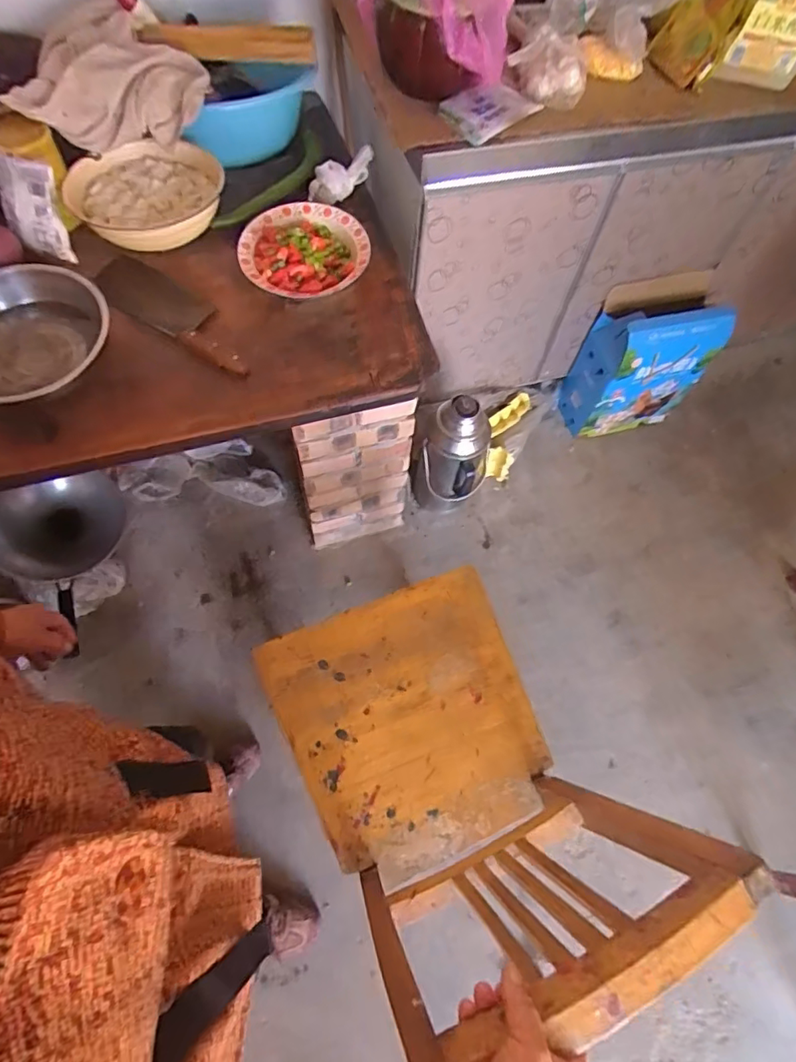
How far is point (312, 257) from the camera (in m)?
0.866
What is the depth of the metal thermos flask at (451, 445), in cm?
130.0
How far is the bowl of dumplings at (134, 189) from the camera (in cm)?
90.0
